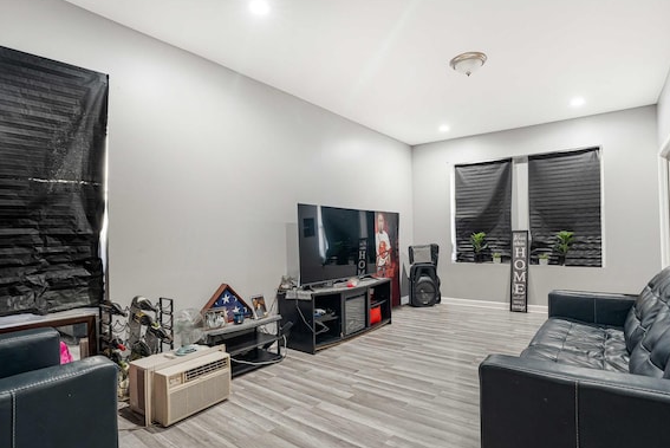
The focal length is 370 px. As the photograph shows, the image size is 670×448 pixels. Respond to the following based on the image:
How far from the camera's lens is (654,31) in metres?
2.91

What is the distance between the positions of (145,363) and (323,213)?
2.22 m

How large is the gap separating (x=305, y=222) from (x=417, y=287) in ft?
8.67

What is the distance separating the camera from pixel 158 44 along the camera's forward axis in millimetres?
3058

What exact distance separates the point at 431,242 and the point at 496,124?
2.08 m

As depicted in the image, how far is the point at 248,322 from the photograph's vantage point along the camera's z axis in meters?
3.18

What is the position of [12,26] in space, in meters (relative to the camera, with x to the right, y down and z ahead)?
(-1.97, -1.20, 2.33)

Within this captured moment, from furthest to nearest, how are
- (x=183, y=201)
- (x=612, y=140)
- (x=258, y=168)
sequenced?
(x=612, y=140)
(x=258, y=168)
(x=183, y=201)

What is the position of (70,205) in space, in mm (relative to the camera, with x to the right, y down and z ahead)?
(-1753, -123, 2490)

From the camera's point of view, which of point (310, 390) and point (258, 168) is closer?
point (310, 390)

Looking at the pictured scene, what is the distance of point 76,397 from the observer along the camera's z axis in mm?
1353

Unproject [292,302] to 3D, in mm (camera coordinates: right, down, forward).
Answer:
(-427, 790, 3727)

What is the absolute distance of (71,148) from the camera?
2517 mm

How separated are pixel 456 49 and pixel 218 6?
6.34 ft

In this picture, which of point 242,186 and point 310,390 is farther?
point 242,186

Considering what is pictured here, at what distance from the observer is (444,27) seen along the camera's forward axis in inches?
112

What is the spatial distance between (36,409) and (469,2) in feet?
10.4

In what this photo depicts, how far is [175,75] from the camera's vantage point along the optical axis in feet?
10.3

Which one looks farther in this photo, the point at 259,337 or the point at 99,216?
the point at 259,337

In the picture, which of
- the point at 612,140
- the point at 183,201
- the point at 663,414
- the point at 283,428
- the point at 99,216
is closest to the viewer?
the point at 663,414

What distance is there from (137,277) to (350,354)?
1.96 meters

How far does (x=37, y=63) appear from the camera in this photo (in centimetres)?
239

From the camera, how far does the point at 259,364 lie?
3.14 metres
